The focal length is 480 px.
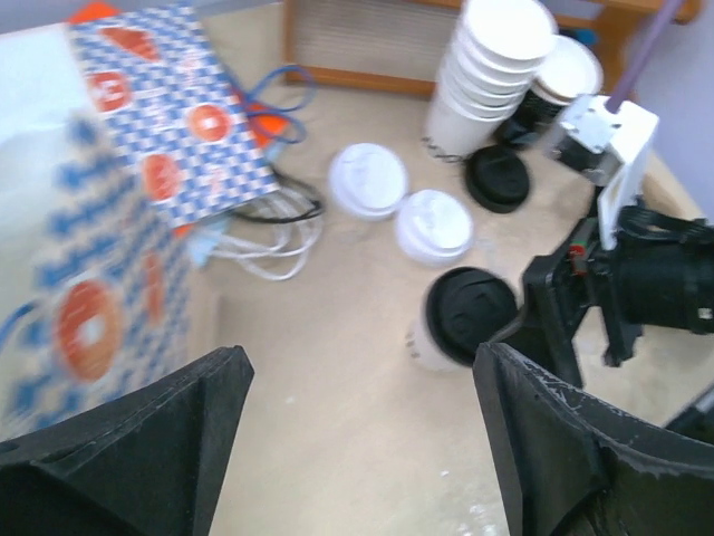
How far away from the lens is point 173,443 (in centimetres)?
10.1

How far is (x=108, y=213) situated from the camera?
0.239m

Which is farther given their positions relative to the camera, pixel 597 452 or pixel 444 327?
pixel 444 327

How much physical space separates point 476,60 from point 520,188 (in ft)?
0.618

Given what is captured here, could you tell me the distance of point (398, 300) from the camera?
518 millimetres

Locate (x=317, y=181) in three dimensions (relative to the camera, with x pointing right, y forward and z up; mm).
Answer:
(-44, 554, 99)

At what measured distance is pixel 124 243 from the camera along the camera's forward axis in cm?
25.5

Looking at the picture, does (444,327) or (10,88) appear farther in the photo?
(10,88)

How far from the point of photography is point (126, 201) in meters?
0.264

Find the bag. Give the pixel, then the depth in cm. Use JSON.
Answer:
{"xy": [93, 290], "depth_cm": 22.3}

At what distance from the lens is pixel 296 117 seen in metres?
0.581

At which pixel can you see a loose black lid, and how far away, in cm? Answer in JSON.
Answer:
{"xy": [499, 180], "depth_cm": 57.2}

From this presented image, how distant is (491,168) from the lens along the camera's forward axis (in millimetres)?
577

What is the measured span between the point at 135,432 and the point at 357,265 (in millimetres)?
442

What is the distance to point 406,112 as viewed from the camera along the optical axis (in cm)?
61.6

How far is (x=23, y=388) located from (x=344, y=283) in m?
0.351

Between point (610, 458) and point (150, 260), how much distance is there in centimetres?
28.1

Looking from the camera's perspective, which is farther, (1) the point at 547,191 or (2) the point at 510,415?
(1) the point at 547,191

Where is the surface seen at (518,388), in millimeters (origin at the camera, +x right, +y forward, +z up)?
(39, 113, -29)
